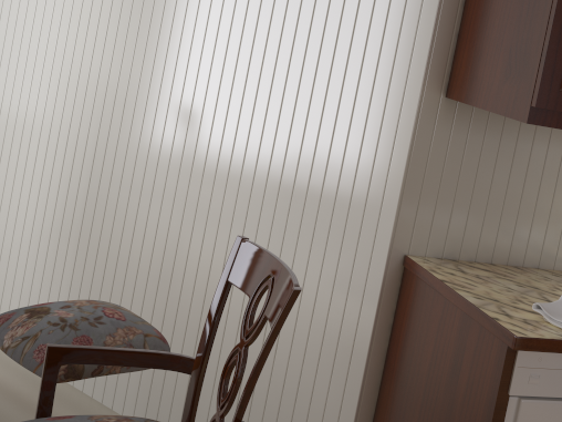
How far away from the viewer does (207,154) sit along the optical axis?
311 centimetres

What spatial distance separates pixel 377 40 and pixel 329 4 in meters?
0.21

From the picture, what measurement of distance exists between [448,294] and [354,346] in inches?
16.7

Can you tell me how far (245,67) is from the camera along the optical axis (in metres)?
2.99

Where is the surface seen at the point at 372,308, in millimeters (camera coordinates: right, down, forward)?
(251, 264, 2716)

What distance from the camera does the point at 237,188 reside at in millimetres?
3029

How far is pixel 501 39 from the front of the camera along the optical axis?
2349 millimetres

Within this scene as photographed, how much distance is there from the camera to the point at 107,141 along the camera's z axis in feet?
11.2

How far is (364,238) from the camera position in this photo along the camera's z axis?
2.72 m

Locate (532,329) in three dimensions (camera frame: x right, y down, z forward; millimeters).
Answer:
(562, 265, 2193)

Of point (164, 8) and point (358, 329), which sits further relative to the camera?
point (164, 8)

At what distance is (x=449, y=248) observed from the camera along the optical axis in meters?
2.73

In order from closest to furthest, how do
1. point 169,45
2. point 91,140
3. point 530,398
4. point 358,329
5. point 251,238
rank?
point 530,398 → point 358,329 → point 251,238 → point 169,45 → point 91,140

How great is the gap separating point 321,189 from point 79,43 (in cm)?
121

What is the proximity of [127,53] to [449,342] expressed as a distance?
61.7 inches

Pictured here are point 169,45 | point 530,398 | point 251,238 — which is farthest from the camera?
point 169,45

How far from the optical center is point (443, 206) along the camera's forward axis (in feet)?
8.83

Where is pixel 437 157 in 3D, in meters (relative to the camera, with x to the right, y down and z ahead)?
(0.43, -0.14, 2.65)

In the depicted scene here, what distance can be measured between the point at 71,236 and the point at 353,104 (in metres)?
1.30

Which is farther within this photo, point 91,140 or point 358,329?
point 91,140

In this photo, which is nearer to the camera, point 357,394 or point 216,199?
point 357,394

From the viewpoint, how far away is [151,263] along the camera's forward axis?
3291 millimetres

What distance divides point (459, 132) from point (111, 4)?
1.40 m
